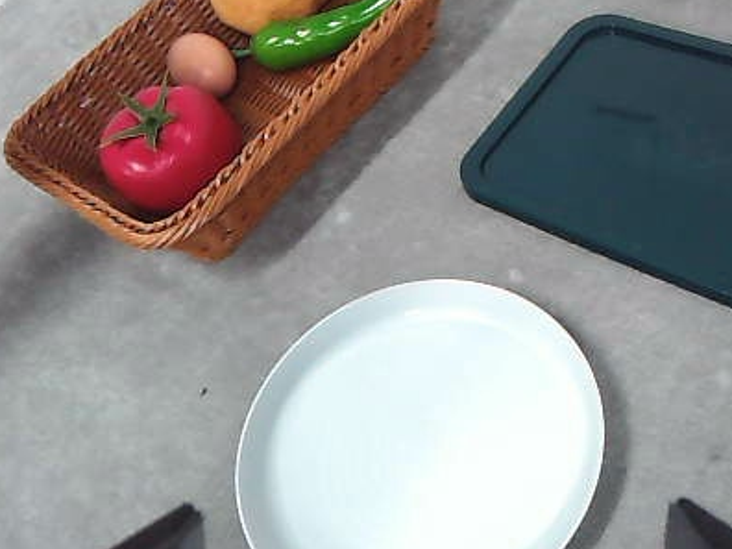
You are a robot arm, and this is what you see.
Say left or right: where is the basket near (294, 113) relative to the gripper in the picture?
Left

Considering only down and up in the image, which one brings the gripper closer to the basket near (294, 113)?
Up

